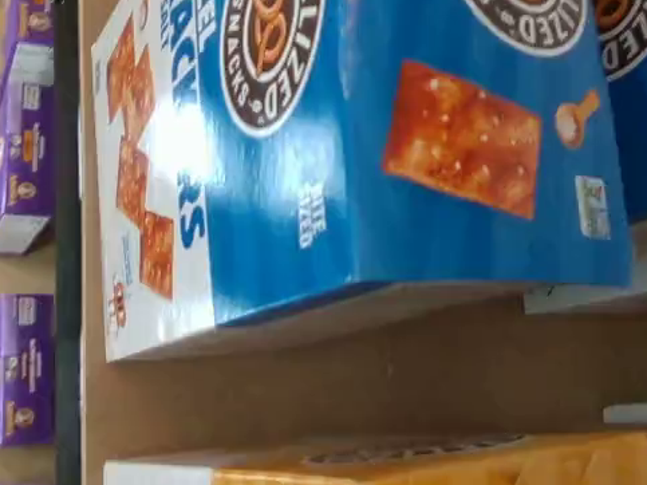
nearest to cam (the surface at (44, 56)|the surface at (541, 7)) ... The surface at (541, 7).
nearest to cam (the surface at (563, 129)|the surface at (221, 290)) ... The surface at (563, 129).
d(the surface at (401, 287), the surface at (44, 56)) ... 77.5 centimetres.
depth to the surface at (323, 74) ... 16.7 centimetres.
depth of the surface at (565, 452) ... 15.5 centimetres.
the surface at (401, 287) camera range ... 15.9 centimetres.
Euclidean distance the surface at (541, 7) to the surface at (565, 452) ... 9.4 centimetres.
